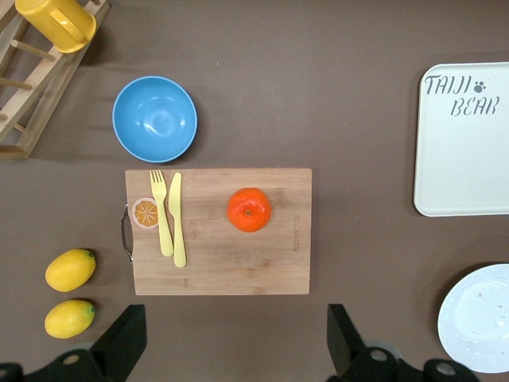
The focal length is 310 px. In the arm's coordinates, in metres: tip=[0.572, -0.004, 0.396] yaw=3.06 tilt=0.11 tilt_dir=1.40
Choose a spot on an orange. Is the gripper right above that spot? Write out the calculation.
Orange: pixel (250, 210)
Where the gripper would land: (252, 189)
Gap right in the picture: about -0.004 m
Gap up in the picture: about -0.028 m
Picture right, in the arm's axes = (cos(yaw), sin(yaw)) = (cos(3.06), sin(3.06)) = (-0.997, 0.082)
Picture up, in the arm's axes = (-sin(yaw), cos(yaw)) = (-0.082, -0.997)
Move = gap right * picture right + gap up * picture up = -0.004 * (-0.997, 0.082) + (-0.028) * (-0.082, -0.997) = (0.006, 0.028) m
New position = tip + move = (0.572, -0.004) + (0.006, 0.028) = (0.578, 0.024) m
Length of the move = sqrt(0.006^2 + 0.028^2) = 0.029 m
Lined up (within 0.02 m)? 0.029 >= 0.02, so no
